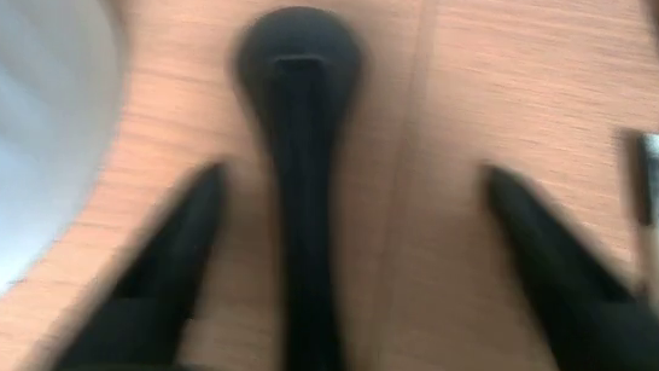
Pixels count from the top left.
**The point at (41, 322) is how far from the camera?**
5.5 in.

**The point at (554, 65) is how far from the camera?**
5.7 in.

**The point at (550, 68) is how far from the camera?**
5.7 in.

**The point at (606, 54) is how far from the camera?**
5.7 in.

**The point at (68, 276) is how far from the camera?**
5.6 in.

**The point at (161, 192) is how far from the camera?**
5.7 in.

